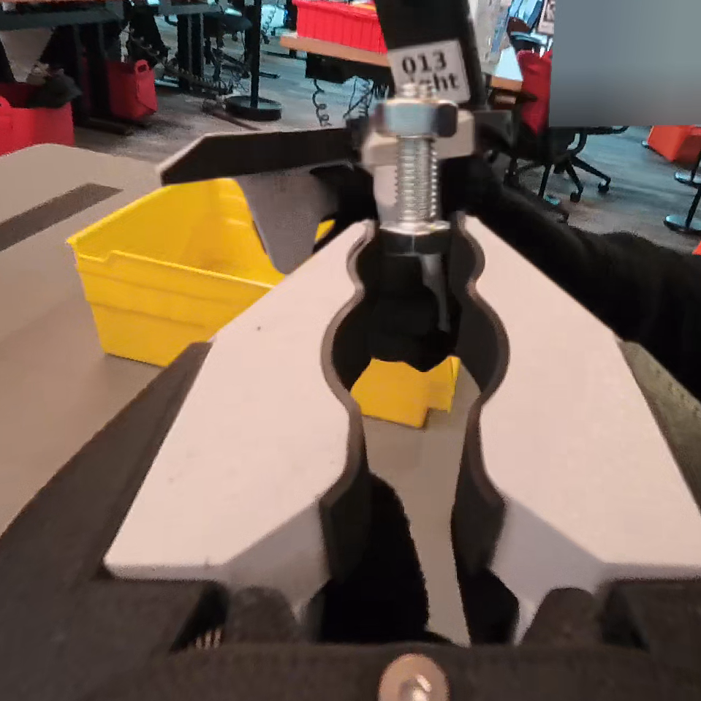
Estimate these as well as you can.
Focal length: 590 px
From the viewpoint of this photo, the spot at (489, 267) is 10.8 cm away.
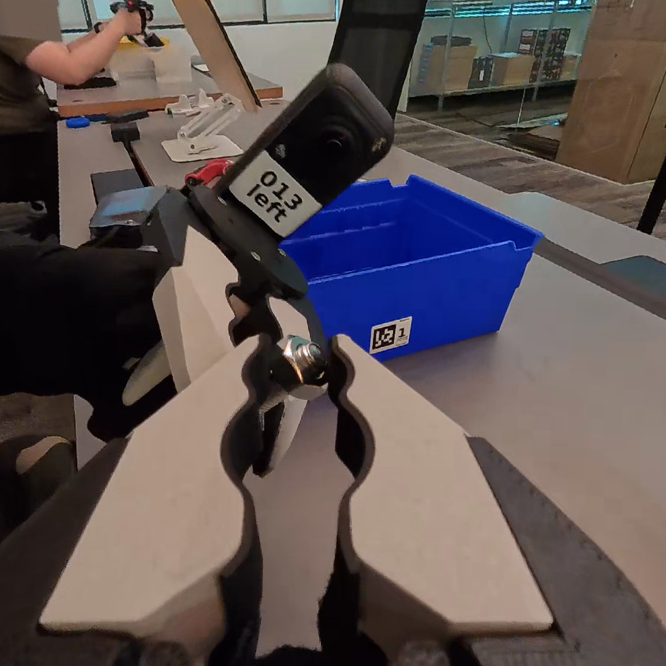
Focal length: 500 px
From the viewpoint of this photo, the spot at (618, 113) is 324.1 cm away.
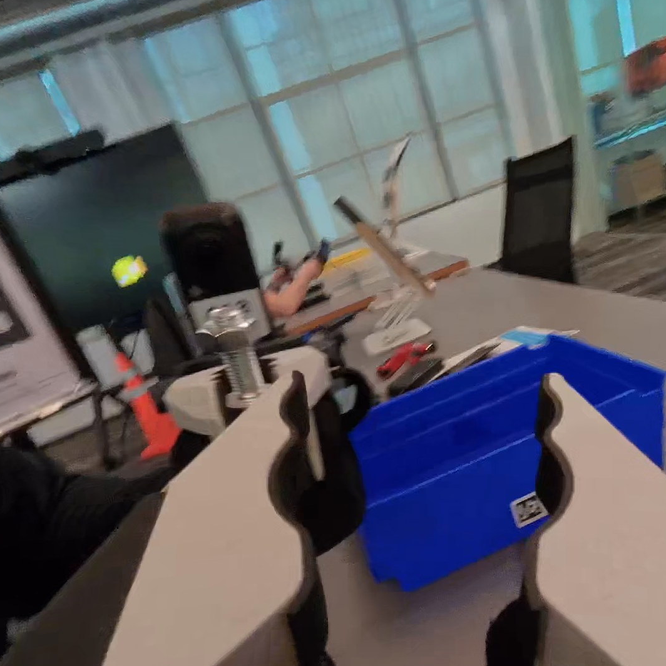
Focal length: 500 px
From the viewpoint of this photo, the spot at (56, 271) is 375.6 cm away.
